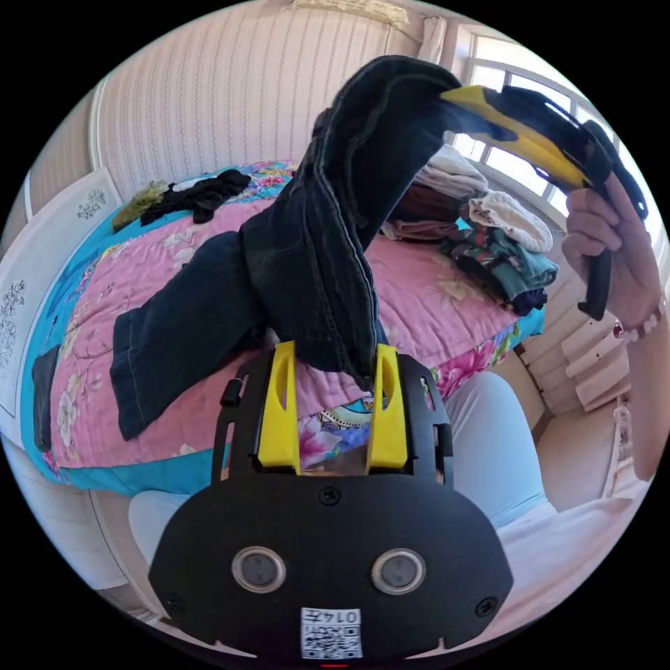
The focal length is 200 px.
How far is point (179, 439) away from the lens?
0.206 metres

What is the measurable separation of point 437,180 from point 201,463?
30.20 inches

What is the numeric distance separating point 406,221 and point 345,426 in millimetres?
567

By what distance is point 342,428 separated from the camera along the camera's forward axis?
0.914 feet

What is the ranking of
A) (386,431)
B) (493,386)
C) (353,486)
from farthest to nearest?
(493,386) > (386,431) > (353,486)

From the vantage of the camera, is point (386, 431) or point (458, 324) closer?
point (386, 431)

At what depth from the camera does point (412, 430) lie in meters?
0.070

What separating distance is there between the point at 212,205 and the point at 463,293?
34.77 inches

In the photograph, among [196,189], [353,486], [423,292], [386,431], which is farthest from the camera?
[196,189]

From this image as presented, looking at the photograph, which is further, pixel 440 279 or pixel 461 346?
pixel 440 279

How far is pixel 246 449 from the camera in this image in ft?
0.202

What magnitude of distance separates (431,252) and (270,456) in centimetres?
63.9

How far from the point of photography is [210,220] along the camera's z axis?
497 millimetres

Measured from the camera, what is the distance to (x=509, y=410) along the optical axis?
0.264m

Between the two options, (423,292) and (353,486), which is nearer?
(353,486)

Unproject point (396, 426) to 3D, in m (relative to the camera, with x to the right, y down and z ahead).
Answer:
(0.023, 0.033, 0.071)

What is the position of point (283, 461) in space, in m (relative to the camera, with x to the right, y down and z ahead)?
(-0.019, 0.042, 0.060)

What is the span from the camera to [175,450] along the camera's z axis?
0.199 metres

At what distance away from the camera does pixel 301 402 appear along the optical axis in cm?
26.6

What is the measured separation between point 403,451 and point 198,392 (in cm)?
29.1

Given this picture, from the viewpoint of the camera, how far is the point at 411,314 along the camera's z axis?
0.365m

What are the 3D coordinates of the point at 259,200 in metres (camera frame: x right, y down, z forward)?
(-0.310, -0.560, 0.625)

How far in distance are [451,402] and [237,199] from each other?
3.277ft
